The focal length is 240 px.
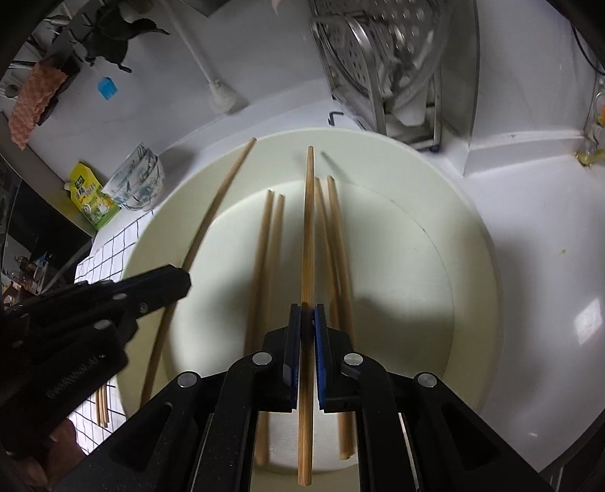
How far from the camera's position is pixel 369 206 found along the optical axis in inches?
7.81

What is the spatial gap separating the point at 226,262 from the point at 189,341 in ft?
0.28

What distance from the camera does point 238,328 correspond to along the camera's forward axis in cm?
18.0

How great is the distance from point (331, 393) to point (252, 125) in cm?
45.0

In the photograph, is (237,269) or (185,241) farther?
(185,241)

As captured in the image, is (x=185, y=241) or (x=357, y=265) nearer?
(x=357, y=265)

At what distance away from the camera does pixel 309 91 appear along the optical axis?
0.37 m

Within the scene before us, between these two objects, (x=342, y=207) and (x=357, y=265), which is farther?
(x=342, y=207)

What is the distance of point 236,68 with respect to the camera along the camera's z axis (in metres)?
0.31

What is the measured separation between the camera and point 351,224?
0.20 metres

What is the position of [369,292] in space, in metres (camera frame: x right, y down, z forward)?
(0.048, 0.033, 0.163)

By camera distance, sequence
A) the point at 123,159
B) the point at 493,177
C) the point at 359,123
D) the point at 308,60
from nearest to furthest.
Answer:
the point at 493,177
the point at 359,123
the point at 308,60
the point at 123,159

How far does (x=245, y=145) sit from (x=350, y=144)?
0.329 feet

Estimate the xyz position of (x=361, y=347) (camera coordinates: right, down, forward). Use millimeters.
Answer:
(40, 67, 145)

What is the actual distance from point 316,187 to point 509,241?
0.652 ft

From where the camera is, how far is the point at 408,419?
0.187ft

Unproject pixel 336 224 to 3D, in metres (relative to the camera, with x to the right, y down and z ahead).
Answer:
(0.029, -0.018, 0.197)

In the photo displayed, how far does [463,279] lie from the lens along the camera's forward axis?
125 mm

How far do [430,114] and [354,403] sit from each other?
273 millimetres

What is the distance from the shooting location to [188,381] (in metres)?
0.06

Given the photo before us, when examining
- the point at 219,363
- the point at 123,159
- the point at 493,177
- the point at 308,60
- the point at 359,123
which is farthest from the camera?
the point at 123,159

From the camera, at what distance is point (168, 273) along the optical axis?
11.9 centimetres

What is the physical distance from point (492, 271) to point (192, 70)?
1.553 feet
